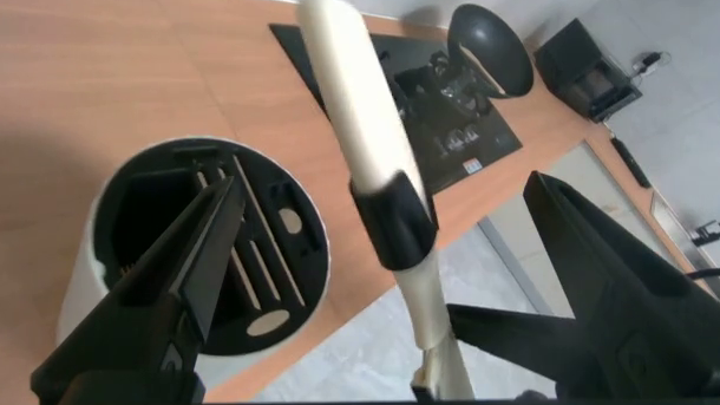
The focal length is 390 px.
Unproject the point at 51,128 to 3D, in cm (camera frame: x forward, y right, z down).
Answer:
(38.0, -31.3, -7.5)

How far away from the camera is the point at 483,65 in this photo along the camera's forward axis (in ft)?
3.340

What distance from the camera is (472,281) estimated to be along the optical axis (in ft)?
6.620

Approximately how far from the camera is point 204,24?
1.976ft

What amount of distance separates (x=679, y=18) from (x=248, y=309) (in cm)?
205.4

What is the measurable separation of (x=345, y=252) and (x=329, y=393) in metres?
0.983

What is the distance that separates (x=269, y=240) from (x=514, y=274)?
2158 mm

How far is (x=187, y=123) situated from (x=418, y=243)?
46.0cm

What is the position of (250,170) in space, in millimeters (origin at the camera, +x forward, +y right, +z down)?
(264, -76, -22)

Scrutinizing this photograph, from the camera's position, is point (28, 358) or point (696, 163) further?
point (696, 163)

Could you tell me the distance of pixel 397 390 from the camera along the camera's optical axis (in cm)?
153.0

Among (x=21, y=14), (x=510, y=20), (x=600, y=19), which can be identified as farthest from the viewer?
(x=600, y=19)

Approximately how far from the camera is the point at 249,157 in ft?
0.885

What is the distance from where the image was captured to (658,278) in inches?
3.21

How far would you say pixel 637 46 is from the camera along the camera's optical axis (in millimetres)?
1636

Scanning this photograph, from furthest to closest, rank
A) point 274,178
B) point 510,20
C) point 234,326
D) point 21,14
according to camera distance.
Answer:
point 510,20 > point 21,14 > point 274,178 > point 234,326

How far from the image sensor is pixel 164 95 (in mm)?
487

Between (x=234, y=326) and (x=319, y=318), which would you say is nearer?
(x=234, y=326)

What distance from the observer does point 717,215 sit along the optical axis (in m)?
1.634

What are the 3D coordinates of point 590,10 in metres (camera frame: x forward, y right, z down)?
(1.691, 1.026, -0.857)

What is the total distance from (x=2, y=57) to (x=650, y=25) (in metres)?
2.078

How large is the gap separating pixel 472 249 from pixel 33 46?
6.625ft
